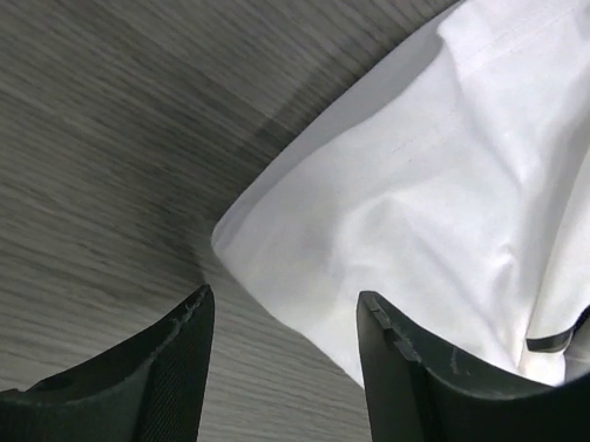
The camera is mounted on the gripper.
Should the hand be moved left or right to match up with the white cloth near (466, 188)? Right
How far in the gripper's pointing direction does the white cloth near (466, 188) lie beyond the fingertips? Roughly 4.3 centimetres
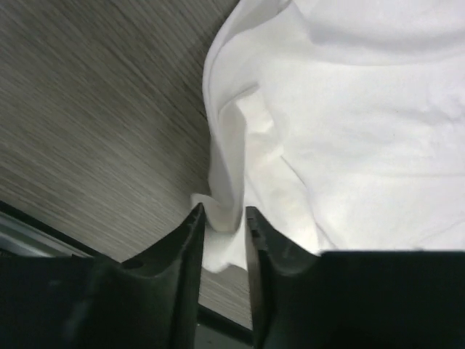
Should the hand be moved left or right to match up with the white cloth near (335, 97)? Right
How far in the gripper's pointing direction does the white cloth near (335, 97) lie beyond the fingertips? Roughly 10.1 centimetres
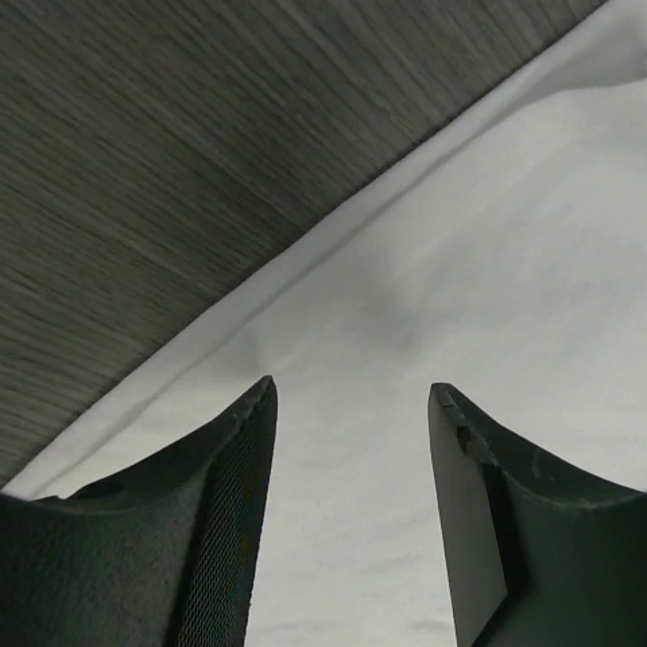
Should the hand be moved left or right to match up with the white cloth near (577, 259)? Right
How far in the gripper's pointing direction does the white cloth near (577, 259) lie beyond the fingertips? Roughly 5.2 centimetres
